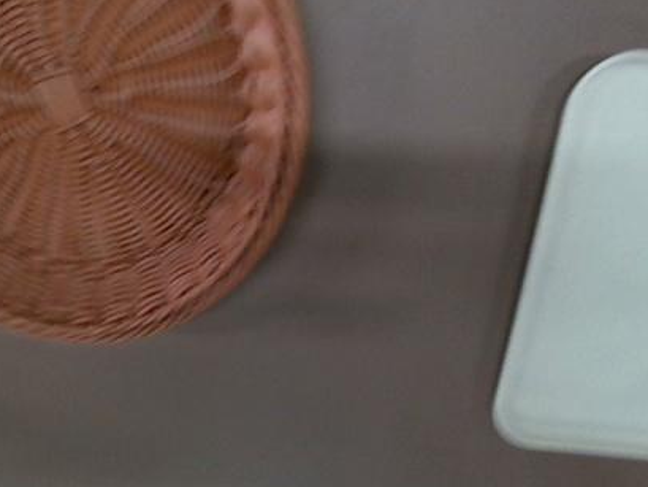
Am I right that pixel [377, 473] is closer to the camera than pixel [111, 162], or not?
no
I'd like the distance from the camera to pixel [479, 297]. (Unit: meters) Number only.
0.424
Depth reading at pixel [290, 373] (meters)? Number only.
0.445
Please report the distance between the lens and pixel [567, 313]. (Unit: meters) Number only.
0.423
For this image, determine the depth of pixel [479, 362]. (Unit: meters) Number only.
0.439
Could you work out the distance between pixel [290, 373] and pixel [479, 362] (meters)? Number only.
0.135
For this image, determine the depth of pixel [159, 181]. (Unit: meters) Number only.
0.388
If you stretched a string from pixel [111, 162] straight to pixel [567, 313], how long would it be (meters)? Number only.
0.315
